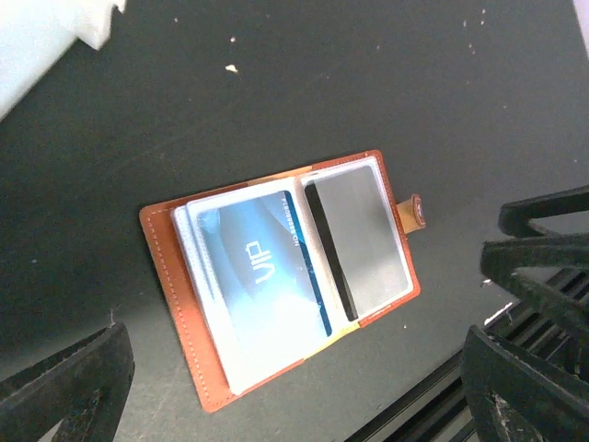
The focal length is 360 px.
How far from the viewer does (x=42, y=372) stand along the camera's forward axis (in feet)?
0.219

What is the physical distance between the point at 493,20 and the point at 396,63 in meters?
0.163

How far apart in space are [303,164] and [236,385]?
12.7 cm

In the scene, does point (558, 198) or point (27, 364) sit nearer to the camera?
point (27, 364)

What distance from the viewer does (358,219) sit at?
22.4 centimetres

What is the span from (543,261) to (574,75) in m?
0.415

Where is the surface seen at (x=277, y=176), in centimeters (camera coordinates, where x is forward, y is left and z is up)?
(20.8, 1.0, 2.7)

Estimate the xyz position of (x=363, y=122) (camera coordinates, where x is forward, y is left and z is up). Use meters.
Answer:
(0.248, -0.047, 0.069)

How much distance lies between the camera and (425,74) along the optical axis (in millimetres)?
288

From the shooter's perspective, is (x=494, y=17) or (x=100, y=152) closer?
(x=100, y=152)

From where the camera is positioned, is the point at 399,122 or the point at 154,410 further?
the point at 399,122

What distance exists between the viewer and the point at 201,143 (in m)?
0.188

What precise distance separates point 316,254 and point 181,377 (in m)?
0.092

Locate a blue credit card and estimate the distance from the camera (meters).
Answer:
[253, 267], 0.183 meters

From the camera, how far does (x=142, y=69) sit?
0.178 m

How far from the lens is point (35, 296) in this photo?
5.74 inches

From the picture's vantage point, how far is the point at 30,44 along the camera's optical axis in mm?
137

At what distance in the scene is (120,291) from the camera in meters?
0.161
